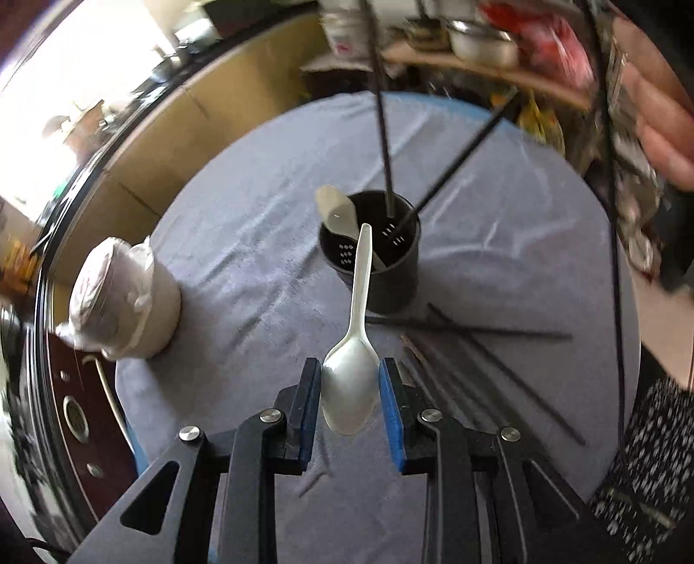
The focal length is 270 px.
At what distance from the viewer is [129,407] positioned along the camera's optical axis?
1.070 feet

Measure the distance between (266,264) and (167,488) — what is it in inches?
12.38

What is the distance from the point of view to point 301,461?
6.7 centimetres

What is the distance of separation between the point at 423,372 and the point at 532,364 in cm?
12.0

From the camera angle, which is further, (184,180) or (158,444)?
(184,180)

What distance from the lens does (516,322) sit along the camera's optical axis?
0.239 meters

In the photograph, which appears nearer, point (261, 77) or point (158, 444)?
point (158, 444)

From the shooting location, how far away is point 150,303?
27.4 centimetres

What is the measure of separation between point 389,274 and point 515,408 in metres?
0.189

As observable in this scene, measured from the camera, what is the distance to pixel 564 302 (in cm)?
22.8

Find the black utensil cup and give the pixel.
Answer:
(372, 256)

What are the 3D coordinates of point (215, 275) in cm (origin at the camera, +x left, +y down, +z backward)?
(19.5, -3.4, -36.2)

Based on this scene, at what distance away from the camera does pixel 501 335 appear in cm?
24.0

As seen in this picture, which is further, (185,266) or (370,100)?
(370,100)

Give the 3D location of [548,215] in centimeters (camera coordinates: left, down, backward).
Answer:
(-26.5, -10.8, -26.5)

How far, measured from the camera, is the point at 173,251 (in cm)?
41.6

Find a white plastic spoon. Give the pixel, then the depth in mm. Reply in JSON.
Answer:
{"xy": [352, 382], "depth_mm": 119}

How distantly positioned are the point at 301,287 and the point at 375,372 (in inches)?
8.23

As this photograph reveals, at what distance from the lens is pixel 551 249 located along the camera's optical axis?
25.1 centimetres
